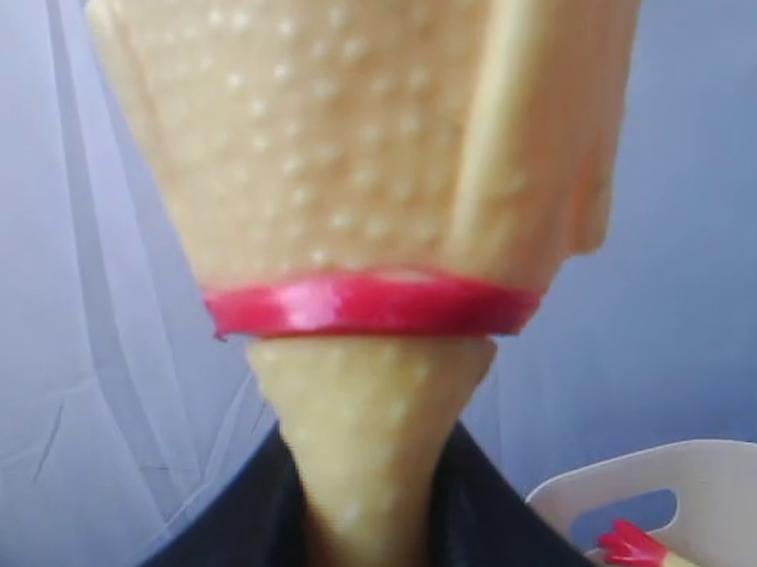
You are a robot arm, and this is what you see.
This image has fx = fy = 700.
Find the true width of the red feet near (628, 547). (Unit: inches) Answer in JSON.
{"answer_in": 0.9}

